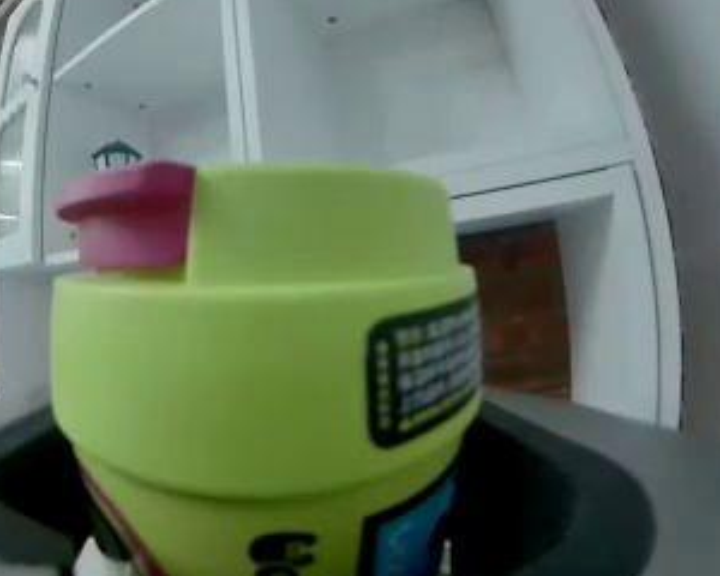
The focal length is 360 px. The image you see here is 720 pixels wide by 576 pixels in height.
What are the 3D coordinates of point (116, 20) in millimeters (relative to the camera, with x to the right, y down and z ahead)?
(-496, -560, 510)

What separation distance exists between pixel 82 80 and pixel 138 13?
20.5cm

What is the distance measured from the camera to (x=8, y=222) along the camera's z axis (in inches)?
17.63

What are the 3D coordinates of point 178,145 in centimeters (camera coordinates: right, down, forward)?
(-35.1, -27.7, 61.0)

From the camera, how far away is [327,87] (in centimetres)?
47.5

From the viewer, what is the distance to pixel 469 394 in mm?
82

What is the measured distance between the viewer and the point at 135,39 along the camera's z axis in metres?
0.369

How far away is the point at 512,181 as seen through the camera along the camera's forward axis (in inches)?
9.40

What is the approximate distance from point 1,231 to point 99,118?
0.984 ft

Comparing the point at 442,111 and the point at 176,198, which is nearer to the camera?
the point at 176,198

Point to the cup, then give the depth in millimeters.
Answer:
[270,459], 50 millimeters

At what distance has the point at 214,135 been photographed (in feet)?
1.912

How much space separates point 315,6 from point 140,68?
0.310m

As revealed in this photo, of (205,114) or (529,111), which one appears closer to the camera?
(529,111)

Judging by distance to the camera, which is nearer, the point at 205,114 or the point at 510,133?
the point at 510,133

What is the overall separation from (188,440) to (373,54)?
22.79 inches

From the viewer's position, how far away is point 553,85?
296 millimetres

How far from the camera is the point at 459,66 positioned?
45.6cm
